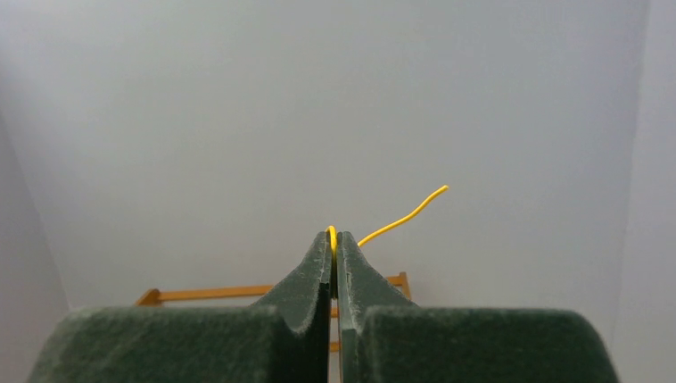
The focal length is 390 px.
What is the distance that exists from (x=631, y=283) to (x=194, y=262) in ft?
2.697

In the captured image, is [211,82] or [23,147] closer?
[211,82]

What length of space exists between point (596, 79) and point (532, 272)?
0.340 meters

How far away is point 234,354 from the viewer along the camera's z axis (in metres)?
0.032

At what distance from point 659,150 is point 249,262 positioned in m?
0.727

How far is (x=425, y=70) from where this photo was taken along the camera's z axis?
63.5cm

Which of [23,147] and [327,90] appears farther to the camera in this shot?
[23,147]

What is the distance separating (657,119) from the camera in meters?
0.559

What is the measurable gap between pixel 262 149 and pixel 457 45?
0.380 m

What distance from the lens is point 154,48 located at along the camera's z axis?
70.8cm

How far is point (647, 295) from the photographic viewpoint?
59.0 centimetres

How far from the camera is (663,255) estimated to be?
1.805 ft

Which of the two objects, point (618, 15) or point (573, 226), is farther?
point (573, 226)

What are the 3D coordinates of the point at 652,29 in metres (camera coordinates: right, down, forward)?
(0.456, -0.234, 0.560)

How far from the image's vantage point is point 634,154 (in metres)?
0.614

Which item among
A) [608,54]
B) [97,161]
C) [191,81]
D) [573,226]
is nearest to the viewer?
[608,54]

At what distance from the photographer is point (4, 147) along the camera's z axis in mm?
820

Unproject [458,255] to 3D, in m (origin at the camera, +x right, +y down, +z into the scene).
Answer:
(0.224, 0.119, 0.717)

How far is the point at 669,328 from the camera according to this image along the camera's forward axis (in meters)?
0.538

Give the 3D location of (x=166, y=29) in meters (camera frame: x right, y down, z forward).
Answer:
(-0.307, -0.289, 0.694)

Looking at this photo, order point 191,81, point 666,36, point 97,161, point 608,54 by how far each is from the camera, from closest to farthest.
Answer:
point 666,36 < point 608,54 < point 191,81 < point 97,161

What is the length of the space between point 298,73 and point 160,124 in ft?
0.965

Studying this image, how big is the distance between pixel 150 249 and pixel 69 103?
338mm
